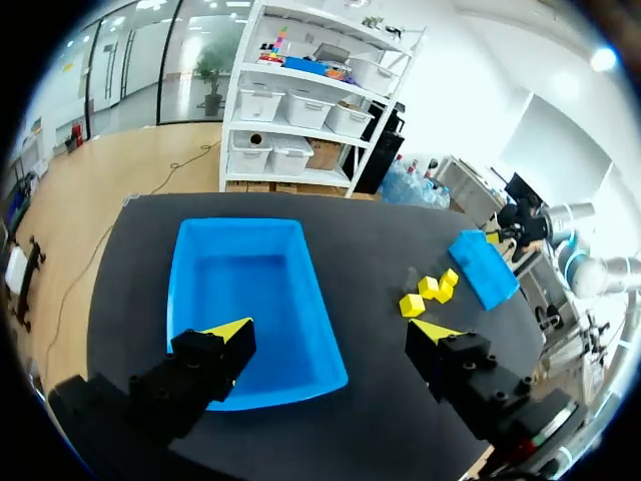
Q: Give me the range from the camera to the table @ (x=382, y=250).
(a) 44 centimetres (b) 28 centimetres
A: a
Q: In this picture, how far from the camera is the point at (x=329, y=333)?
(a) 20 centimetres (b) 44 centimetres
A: a
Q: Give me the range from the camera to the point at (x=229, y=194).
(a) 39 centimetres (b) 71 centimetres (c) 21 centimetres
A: a
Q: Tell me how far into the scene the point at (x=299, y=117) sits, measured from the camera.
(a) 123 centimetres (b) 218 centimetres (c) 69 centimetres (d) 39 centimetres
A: a
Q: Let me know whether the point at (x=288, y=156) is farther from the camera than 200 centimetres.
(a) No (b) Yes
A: a
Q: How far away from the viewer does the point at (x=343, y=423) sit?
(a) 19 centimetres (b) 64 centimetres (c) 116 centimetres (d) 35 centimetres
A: a
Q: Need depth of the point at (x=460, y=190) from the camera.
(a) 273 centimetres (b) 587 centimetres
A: a
